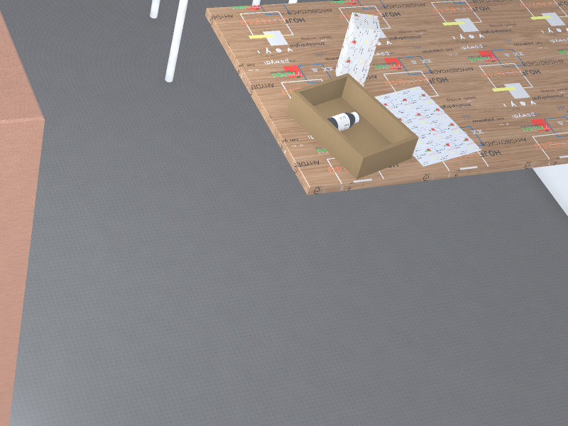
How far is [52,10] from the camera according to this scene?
194.69 inches

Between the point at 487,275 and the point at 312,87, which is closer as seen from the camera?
the point at 312,87

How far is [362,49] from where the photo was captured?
3758 millimetres

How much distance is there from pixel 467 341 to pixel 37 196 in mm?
1397

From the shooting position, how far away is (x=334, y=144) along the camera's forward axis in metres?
3.583

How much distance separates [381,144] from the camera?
12.080ft

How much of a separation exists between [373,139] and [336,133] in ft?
0.546

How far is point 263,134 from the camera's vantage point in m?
4.671

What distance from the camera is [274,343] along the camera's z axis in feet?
13.022

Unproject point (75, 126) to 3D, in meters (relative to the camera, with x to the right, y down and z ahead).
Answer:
(-0.690, -0.285, 4.495)

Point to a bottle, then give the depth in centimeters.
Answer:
(344, 120), 366.0 centimeters

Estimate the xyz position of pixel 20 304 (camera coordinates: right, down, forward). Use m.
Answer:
(-0.518, 0.181, 2.666)

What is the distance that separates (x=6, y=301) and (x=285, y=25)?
164.0 cm

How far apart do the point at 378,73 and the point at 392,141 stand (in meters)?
0.320

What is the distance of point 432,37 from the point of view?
412.8cm

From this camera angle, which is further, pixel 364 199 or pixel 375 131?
pixel 364 199

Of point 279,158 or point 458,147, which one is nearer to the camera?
point 458,147

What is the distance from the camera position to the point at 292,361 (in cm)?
393.1
